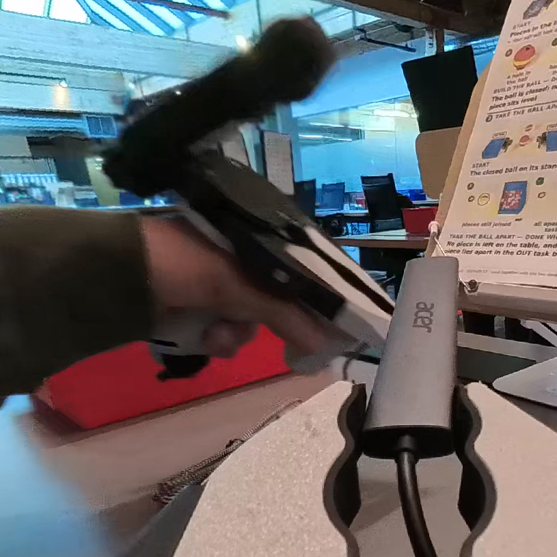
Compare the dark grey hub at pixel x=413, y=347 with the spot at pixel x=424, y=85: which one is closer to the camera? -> The dark grey hub at pixel x=413, y=347.
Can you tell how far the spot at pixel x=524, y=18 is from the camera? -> Roughly 503 millimeters.
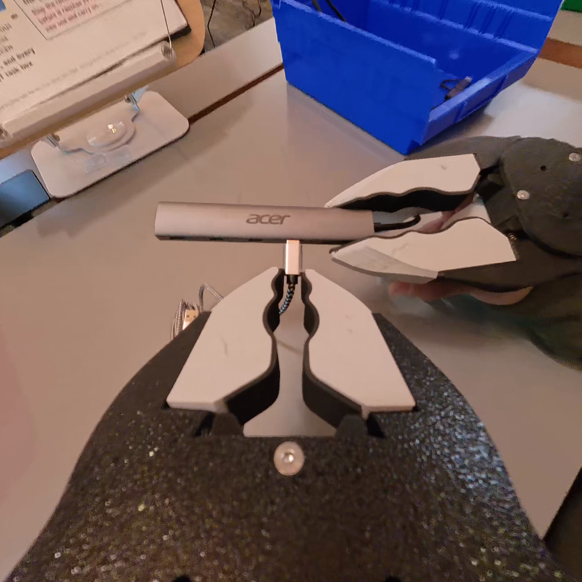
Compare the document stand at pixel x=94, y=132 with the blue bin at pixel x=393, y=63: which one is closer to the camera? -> The blue bin.
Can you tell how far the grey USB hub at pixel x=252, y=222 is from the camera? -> Roughly 136 millimeters.
